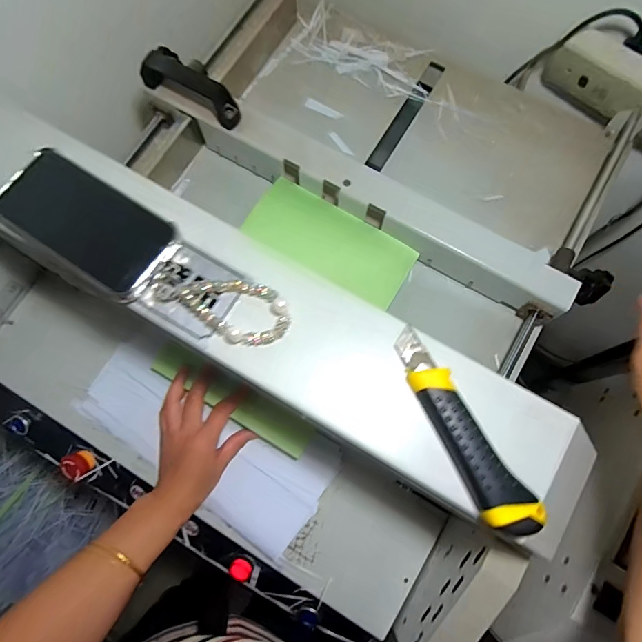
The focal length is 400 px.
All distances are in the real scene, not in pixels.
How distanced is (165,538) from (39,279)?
0.38m

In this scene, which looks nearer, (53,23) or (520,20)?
(53,23)

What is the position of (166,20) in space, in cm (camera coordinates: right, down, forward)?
(-21.1, -40.3, 58.9)

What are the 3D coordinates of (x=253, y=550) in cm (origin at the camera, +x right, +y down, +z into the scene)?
(-7.9, 27.0, 43.6)

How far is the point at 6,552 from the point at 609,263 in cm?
152.9

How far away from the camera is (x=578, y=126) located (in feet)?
2.00

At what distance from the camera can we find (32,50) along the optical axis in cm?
44.4

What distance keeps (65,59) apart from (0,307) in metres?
0.30

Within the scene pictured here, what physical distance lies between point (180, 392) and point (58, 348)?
0.722 feet

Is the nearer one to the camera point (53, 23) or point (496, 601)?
point (496, 601)

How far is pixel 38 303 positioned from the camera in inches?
21.28

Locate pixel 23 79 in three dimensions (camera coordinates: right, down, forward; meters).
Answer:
(-0.310, -0.246, 0.443)

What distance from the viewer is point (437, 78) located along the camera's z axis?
0.64 metres

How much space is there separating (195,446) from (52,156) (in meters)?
0.30

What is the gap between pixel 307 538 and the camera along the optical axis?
0.44 meters

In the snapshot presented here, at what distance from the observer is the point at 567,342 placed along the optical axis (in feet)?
3.22

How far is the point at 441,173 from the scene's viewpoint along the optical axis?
59.8 centimetres

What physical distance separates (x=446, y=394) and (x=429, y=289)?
11.40 inches

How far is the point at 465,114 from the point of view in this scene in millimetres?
619

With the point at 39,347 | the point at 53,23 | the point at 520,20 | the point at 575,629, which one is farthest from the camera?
the point at 520,20

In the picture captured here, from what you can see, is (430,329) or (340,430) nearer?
(340,430)

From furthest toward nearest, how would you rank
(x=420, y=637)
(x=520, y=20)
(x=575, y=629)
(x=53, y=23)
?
(x=520, y=20), (x=53, y=23), (x=575, y=629), (x=420, y=637)

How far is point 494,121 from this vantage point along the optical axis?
61.8 centimetres
